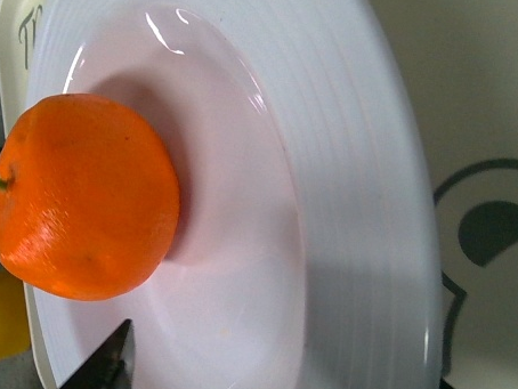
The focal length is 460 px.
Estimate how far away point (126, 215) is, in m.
0.147
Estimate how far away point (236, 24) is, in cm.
10.4
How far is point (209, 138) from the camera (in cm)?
16.0
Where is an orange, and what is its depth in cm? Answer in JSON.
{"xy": [81, 183], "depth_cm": 14.3}
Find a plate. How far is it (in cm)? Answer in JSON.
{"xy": [286, 315], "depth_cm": 14.2}
